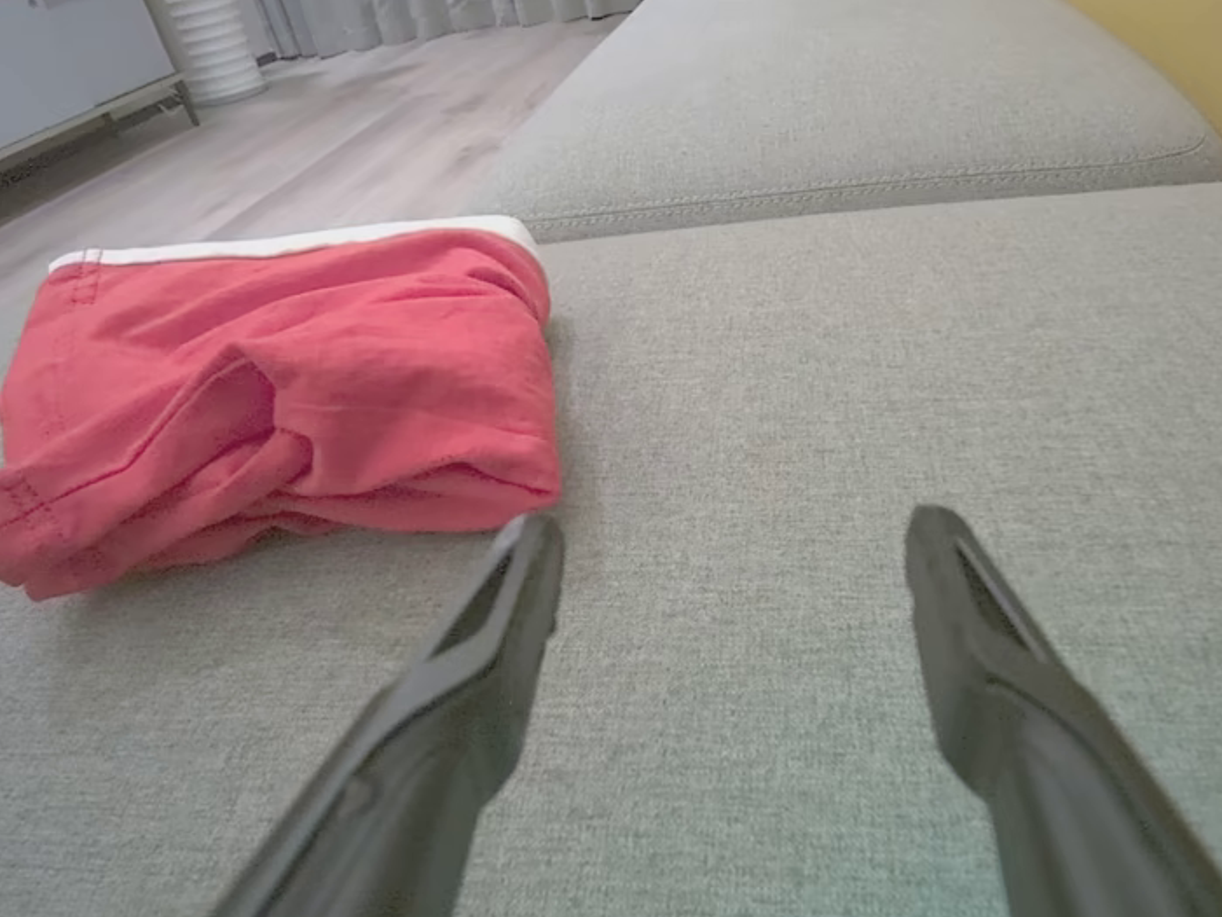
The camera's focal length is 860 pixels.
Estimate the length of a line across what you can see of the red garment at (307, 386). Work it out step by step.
Physical size: about 14.7 cm
Edges: (4, 434), (545, 349)
Size in the image = sqrt((545 - 4)^2 + (434 - 349)^2) = 548 px
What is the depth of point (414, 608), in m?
0.210
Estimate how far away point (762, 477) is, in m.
0.232
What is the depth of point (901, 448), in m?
0.235
